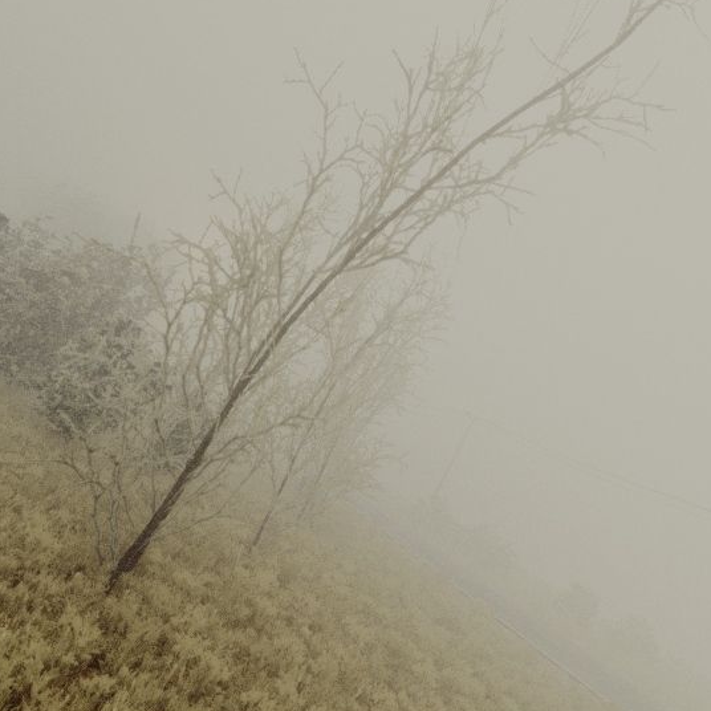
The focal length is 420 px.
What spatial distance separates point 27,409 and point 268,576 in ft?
31.1

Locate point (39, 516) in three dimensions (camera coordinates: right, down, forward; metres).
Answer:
(-5.47, 2.81, 7.31)

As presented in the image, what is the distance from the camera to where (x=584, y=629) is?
2711cm

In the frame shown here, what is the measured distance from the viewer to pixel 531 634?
1864 cm

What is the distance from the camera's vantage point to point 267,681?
655 cm

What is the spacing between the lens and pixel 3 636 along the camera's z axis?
4769 mm

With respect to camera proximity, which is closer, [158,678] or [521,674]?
[158,678]

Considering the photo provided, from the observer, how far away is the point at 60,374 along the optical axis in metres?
11.6

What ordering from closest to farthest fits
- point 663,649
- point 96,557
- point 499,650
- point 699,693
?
point 96,557 → point 499,650 → point 699,693 → point 663,649

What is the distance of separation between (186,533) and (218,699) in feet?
16.8

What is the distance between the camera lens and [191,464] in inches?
272

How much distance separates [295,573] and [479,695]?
5287 millimetres

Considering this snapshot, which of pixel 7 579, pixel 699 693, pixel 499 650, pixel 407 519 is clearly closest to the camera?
pixel 7 579

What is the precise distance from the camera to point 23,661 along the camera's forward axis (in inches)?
183

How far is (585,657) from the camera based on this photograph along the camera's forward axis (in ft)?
64.5

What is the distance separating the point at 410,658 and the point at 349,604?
86.2 inches

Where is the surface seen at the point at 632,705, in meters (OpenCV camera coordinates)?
(10.44, 13.21, 15.68)

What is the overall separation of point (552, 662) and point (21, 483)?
19.1 metres

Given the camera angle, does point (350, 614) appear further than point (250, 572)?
Yes

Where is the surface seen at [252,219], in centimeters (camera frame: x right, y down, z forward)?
(-200, -263, 836)

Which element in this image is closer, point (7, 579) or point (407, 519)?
point (7, 579)
